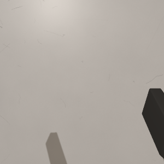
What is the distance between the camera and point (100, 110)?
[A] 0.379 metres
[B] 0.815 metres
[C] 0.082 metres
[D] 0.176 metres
[D]

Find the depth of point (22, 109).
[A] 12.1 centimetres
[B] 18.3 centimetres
[B]

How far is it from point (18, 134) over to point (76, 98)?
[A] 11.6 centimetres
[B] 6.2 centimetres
[B]

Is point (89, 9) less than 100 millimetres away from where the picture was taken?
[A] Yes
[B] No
[B]

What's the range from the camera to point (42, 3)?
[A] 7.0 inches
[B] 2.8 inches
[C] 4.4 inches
[A]

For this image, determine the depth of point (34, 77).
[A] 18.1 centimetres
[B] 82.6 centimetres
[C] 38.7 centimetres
[A]

